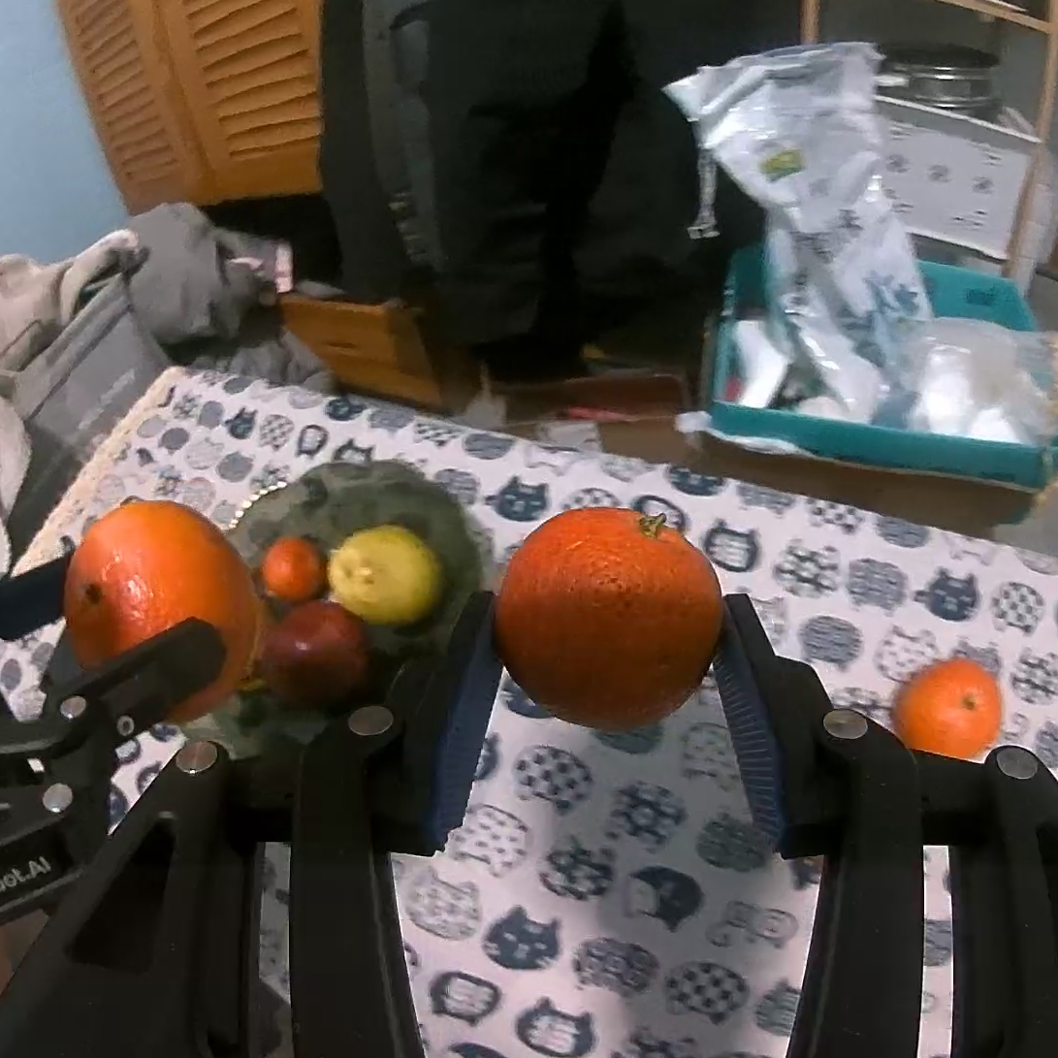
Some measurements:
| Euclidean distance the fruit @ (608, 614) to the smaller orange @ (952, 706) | 10 inches. |
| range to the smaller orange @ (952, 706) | 10 inches. |
